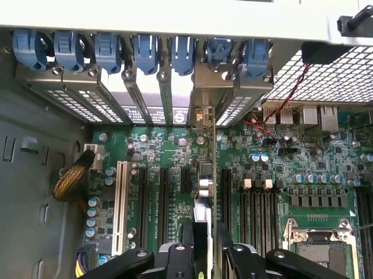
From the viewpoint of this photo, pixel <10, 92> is 12.7 cm away.
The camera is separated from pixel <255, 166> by 23.8 cm.
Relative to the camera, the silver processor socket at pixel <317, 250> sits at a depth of 22.5 cm.
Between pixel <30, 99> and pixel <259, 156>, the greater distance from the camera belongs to pixel <259, 156>.
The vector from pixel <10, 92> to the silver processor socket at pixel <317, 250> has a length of 28.4 cm.
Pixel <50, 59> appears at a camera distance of 12.9 cm.
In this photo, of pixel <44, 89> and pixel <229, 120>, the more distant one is pixel <229, 120>.
